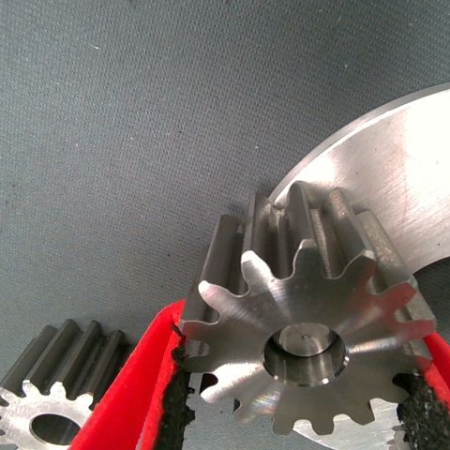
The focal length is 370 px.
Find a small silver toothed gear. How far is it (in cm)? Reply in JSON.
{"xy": [307, 313], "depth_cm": 6.7}
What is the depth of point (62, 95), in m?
0.088
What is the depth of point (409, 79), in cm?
8.3
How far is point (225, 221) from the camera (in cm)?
9.1
